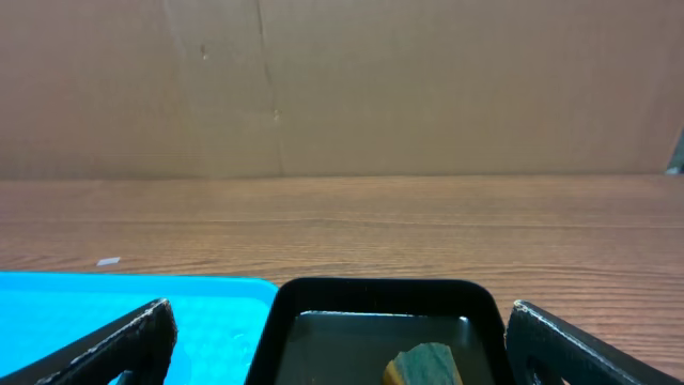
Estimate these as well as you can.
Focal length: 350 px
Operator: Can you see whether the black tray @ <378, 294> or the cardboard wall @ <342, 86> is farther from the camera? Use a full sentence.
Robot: Between the cardboard wall @ <342, 86> and the black tray @ <378, 294>, the one that lies farther from the camera is the cardboard wall.
